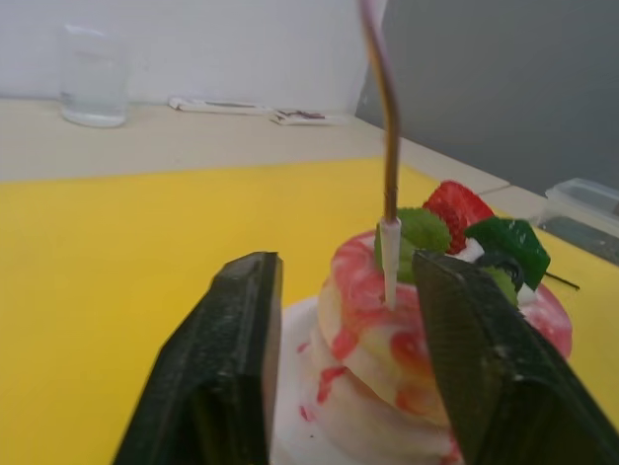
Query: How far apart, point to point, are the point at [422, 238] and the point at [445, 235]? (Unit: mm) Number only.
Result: 9
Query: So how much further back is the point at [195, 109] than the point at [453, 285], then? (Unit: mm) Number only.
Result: 508
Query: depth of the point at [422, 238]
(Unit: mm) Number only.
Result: 115
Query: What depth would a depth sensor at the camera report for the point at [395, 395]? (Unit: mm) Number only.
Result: 108
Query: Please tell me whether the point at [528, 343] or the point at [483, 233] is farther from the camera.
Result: point at [483, 233]
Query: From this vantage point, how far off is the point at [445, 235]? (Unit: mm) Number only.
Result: 118
